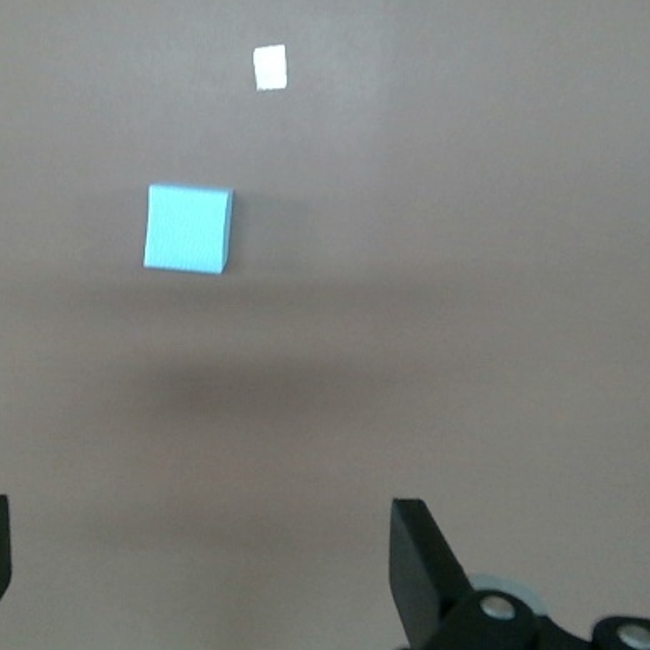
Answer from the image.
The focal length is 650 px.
how far do the fingers have to go forward to get to the small pale scrap at (269, 59)
[cm] Leave out the unit. -> 37.3
what's the in-plane offset to the blue block from the tool tip's line
[cm] Leave out the unit. Positive means right and up. -> (-3.1, +6.1)
To aim the TCP right at the small pale scrap at (269, 59), is that up or down in the image? -> up
